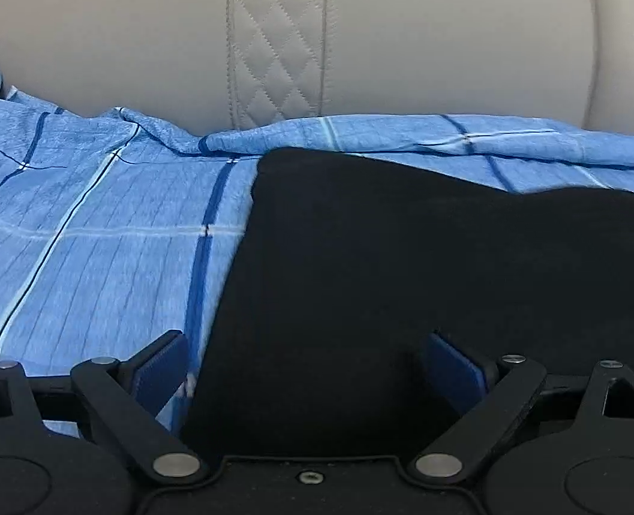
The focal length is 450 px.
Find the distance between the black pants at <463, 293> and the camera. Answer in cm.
19.3 cm
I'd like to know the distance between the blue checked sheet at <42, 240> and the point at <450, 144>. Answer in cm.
31.4 cm
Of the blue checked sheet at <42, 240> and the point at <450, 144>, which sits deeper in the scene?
the point at <450, 144>
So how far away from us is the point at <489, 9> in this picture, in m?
0.348 m
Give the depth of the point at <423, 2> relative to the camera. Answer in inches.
13.5 in
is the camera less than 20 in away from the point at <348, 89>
yes
